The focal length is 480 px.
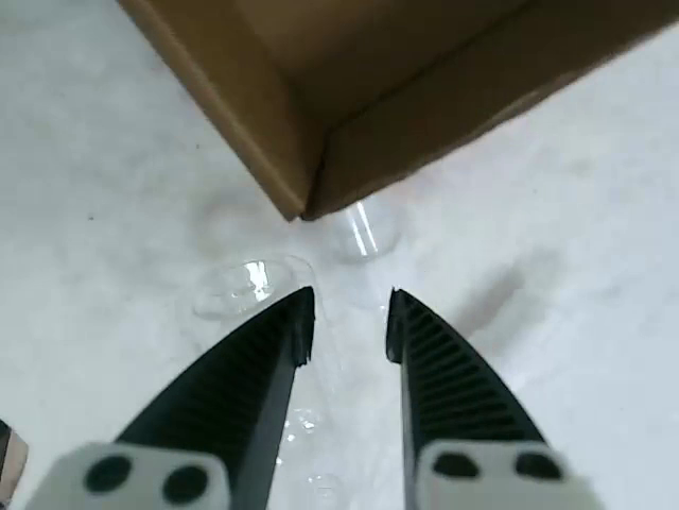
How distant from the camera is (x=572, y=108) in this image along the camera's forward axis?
144 mm

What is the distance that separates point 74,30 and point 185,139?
4.0cm

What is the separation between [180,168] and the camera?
0.150 meters

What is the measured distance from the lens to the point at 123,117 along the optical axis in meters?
0.144

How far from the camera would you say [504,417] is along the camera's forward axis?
90mm

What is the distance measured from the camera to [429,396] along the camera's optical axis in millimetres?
96

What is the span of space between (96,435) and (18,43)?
0.498 ft

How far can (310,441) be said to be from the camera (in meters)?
0.198

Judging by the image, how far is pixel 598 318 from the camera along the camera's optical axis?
0.581 ft

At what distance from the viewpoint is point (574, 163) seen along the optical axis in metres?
0.152

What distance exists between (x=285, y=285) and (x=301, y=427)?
0.215 ft

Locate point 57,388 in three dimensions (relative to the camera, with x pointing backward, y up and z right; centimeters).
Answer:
(-19.0, -5.3, -11.5)

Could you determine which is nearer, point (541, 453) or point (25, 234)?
point (541, 453)

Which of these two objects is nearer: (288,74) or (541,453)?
(541,453)

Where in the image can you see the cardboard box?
(423,116)

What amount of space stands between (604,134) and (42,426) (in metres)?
0.239

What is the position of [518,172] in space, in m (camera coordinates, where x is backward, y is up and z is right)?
(-0.153, 0.026, 0.054)

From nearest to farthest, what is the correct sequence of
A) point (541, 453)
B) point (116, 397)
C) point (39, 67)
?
1. point (541, 453)
2. point (39, 67)
3. point (116, 397)
